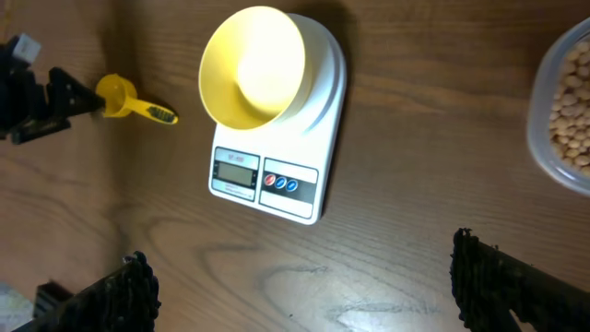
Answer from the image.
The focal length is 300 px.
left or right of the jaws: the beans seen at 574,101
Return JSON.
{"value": "right"}
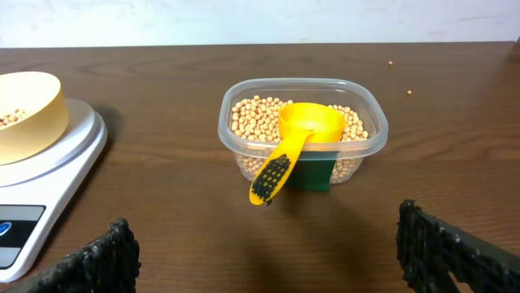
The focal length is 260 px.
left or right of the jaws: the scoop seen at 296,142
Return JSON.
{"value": "right"}
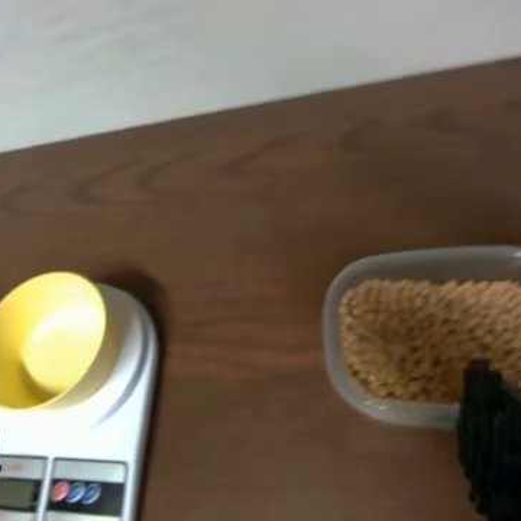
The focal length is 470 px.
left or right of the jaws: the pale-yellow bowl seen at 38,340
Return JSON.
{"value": "left"}
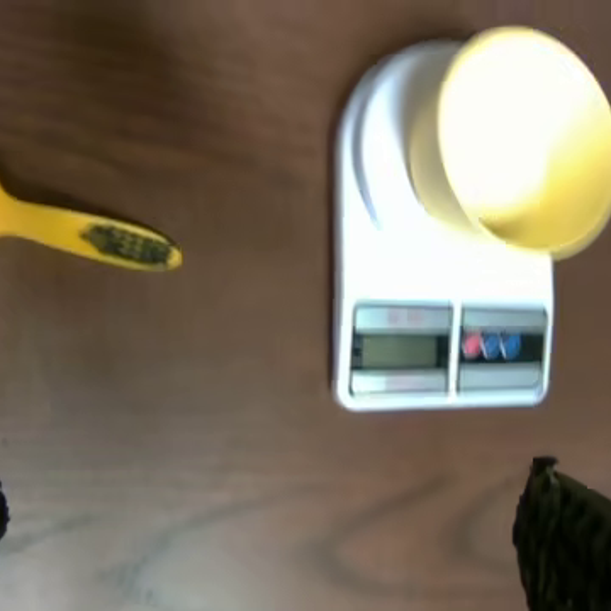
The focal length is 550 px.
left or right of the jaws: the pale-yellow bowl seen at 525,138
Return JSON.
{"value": "right"}
